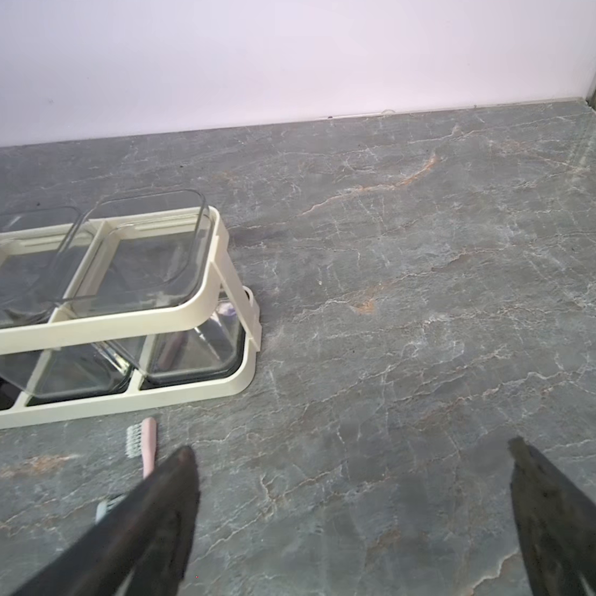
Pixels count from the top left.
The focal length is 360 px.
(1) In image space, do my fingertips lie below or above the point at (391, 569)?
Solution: above
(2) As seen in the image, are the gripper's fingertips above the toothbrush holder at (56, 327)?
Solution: no
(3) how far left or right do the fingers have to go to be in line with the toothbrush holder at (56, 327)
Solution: left by 0.16 meters
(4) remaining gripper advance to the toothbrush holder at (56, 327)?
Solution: 0.09 meters
